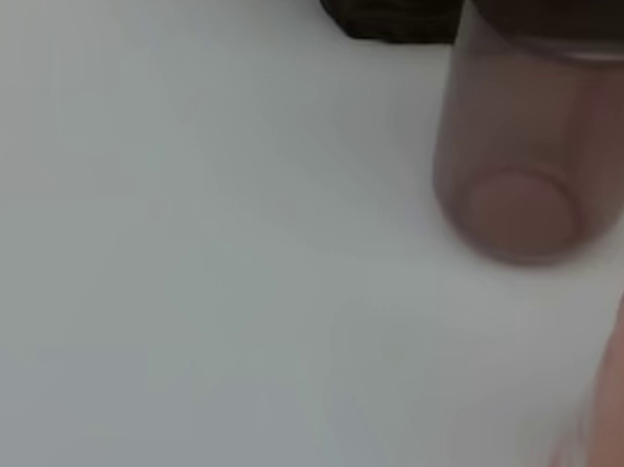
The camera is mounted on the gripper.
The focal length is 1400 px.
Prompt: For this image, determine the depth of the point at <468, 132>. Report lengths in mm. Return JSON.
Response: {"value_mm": 447}

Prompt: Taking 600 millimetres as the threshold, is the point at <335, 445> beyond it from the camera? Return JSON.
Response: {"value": false}

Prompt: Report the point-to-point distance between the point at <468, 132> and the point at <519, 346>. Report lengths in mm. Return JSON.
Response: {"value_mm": 71}

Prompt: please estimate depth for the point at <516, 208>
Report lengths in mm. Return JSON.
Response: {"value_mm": 458}

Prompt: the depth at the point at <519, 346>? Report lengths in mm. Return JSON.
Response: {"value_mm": 460}

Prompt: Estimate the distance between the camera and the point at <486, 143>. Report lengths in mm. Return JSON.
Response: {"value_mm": 442}

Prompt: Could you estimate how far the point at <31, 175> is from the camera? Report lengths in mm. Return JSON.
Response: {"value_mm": 489}

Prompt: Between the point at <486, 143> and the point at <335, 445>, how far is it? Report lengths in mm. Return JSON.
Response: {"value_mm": 104}

